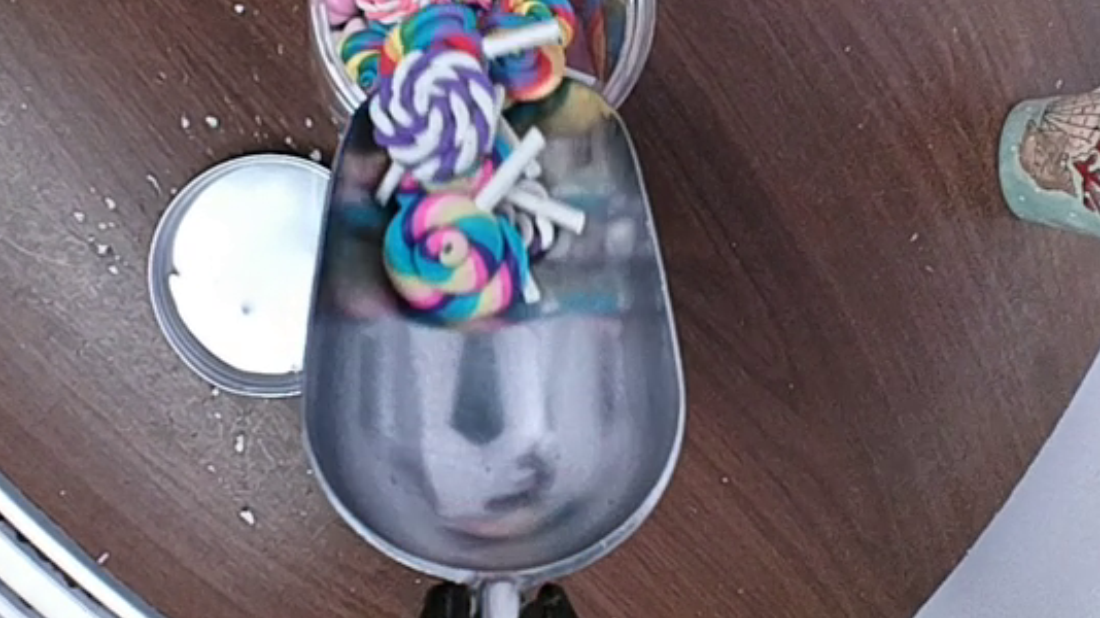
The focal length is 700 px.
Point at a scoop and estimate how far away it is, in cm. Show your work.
Pixel: (497, 450)
Edges: (305, 437), (683, 391)
Apparent span = sqrt((683 - 305)**2 + (437 - 391)**2) = 381 px
Real span ~ 6.0 cm
Depth = focal length * real span / apparent span = 700 * 6.0 / 381 = 11.0 cm
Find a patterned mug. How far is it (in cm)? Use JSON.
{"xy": [1068, 145], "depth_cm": 28.4}
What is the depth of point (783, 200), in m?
0.297
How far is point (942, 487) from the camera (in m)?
0.358
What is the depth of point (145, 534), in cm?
24.4
